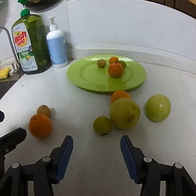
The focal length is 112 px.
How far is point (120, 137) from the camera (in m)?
0.172
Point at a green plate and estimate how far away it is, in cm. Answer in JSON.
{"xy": [87, 81], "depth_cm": 27.5}
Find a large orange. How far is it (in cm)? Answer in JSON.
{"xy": [40, 126], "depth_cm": 15.5}
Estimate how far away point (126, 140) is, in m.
0.105
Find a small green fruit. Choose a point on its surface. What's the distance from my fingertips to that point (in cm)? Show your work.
Where the fingertips would meet: at (97, 138), depth ≈ 12.9 cm
Small green fruit: at (102, 125), depth ≈ 16.4 cm
Ahead = object depth - fingertip depth = 16.4 - 12.9 = 3.5 cm
Right of the fingertips ≈ 0.7 cm
Down from the fingertips ≈ -1.1 cm
Straight-line distance = √(ahead² + right² + down²) = √(3.5² + 0.7² + (-1.1)²) = 3.7 cm
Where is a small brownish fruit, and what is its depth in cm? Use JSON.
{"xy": [43, 110], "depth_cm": 18.9}
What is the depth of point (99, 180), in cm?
12.7
